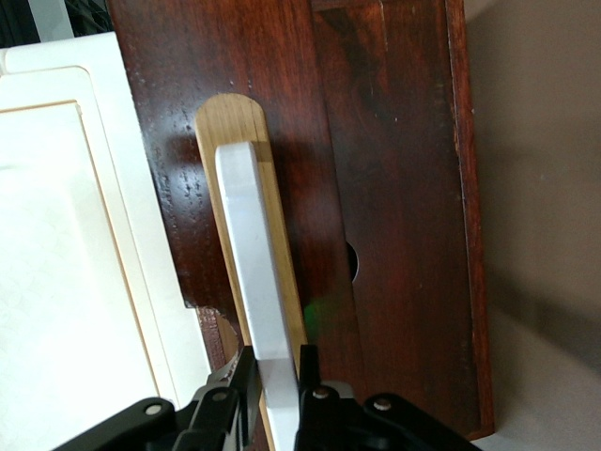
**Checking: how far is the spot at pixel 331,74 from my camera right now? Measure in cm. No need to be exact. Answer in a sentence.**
The spot at pixel 331,74 is at a depth of 23 centimetres.

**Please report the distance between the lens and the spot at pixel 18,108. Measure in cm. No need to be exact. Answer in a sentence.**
Relative to the camera, the spot at pixel 18,108 sits at a depth of 22 centimetres.

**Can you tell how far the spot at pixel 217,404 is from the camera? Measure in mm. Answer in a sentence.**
The depth of the spot at pixel 217,404 is 111 millimetres.

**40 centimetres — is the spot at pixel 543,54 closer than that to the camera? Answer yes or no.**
Yes

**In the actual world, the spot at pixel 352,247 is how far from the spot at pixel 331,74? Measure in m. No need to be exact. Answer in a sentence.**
A string stretched from the spot at pixel 352,247 to the spot at pixel 331,74 would measure 0.11 metres.

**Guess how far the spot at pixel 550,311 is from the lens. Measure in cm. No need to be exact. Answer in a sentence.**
In this image, the depth of the spot at pixel 550,311 is roughly 20 centimetres.

